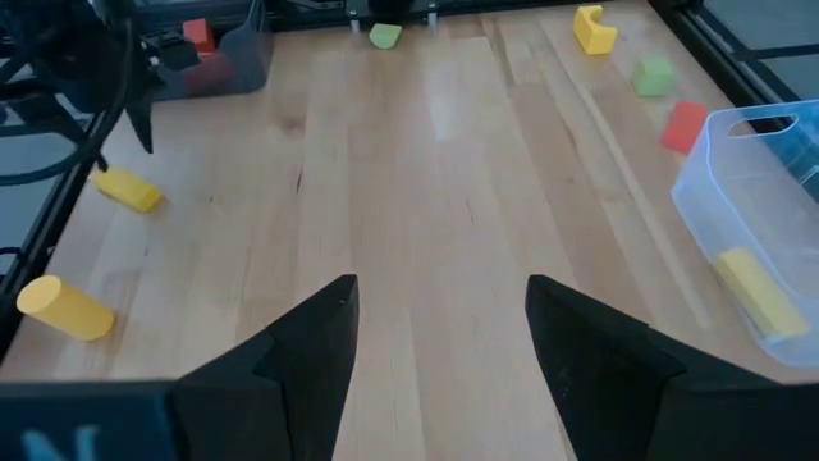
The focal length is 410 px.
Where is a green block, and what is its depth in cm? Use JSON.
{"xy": [653, 77], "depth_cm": 46.3}
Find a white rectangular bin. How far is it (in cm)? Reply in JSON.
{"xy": [744, 190], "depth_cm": 39.5}
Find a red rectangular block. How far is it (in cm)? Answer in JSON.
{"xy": [686, 121], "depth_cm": 43.5}
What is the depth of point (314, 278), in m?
0.359
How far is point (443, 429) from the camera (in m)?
0.287
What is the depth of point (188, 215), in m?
0.406
